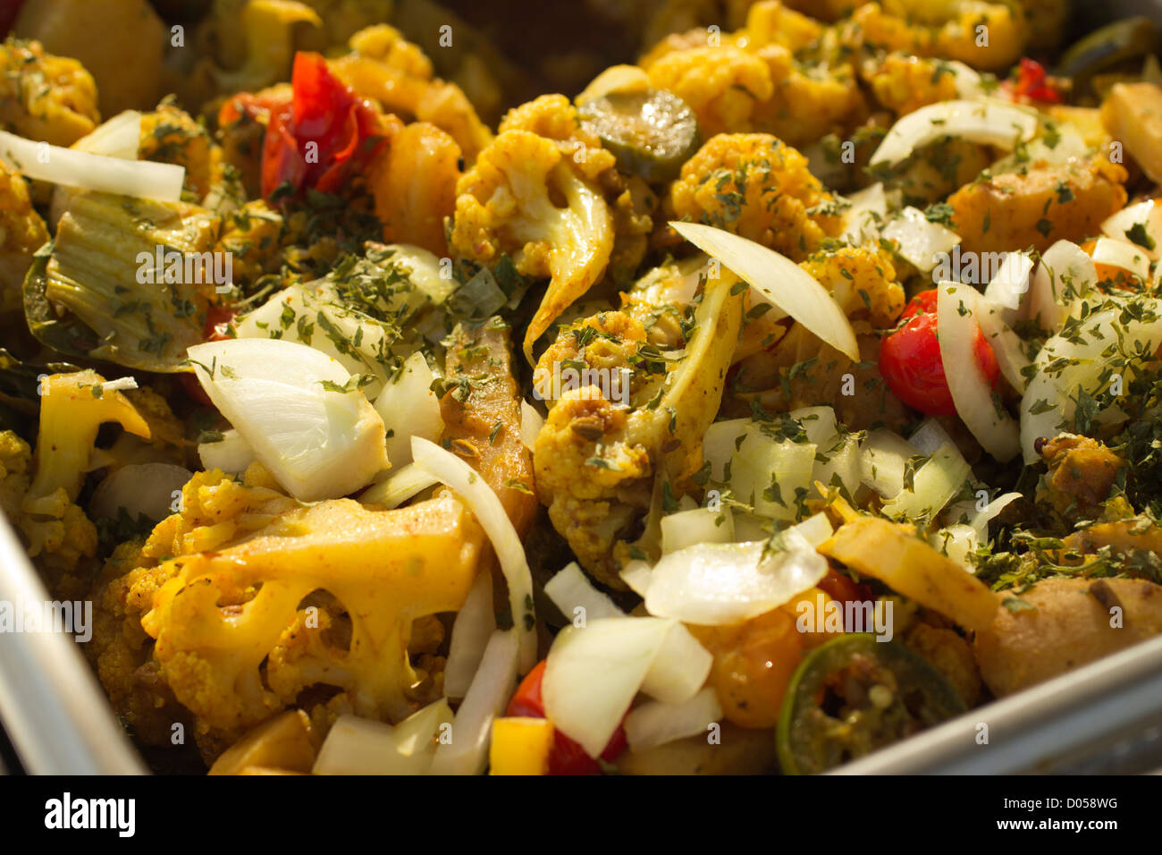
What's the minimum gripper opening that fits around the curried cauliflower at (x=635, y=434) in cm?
3 centimetres
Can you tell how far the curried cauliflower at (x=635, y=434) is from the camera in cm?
23 centimetres
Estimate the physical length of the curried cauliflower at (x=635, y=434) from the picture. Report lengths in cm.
5 centimetres
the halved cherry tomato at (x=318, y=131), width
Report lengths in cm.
2 centimetres
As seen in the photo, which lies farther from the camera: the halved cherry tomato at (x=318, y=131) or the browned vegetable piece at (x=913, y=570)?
the halved cherry tomato
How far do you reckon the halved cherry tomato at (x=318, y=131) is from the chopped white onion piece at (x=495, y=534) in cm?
11 centimetres
